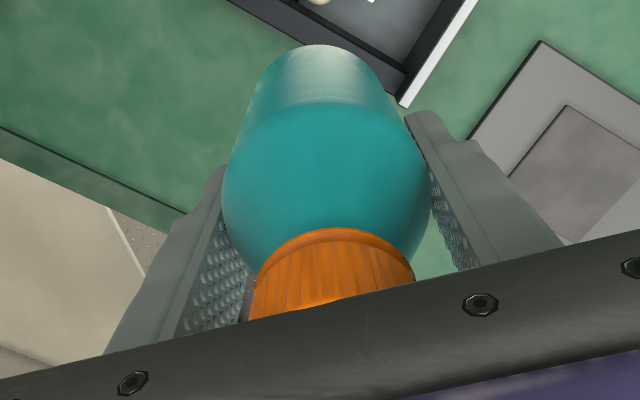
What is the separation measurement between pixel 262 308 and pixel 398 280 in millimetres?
24

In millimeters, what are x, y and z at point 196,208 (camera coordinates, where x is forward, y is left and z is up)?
(154, 38, -3)

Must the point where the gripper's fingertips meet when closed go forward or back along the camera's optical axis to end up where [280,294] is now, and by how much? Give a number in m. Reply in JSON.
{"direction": "back", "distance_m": 0.102}

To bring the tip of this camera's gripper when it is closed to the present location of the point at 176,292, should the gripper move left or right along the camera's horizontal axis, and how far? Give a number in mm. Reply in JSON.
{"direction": "left", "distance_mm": 36}

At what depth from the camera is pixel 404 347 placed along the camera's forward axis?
0.064m

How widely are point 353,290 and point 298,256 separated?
1.6cm

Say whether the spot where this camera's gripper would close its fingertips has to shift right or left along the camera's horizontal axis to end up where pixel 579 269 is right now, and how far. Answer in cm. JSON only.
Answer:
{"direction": "right", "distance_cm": 3.2}

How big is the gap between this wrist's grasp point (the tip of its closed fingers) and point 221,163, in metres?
0.291

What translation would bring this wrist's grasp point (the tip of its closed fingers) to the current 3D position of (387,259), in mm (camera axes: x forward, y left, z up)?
(-94, -9, -22)

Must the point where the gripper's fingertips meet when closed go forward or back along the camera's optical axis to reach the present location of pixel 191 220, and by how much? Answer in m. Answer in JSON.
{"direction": "back", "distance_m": 0.039}

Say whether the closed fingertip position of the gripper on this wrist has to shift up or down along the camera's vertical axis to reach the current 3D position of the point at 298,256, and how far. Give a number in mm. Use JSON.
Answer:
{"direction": "down", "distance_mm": 22}

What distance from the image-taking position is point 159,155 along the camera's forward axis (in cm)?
45.8

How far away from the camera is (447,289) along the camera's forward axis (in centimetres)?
7.2

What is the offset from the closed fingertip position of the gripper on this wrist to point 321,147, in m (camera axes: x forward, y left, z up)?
(-0.067, 0.003, 0.001)

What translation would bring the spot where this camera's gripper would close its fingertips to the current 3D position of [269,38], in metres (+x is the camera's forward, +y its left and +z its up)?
(0.224, 0.044, 0.119)

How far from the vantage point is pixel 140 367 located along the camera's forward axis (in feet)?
0.249

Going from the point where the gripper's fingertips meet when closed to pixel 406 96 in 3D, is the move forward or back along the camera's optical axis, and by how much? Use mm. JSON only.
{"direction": "forward", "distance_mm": 182}

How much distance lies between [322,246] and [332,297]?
0.051 ft

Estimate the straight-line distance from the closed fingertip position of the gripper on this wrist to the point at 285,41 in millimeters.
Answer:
255

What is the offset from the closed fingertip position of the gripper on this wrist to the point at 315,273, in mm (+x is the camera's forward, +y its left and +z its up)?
(-101, 4, -24)
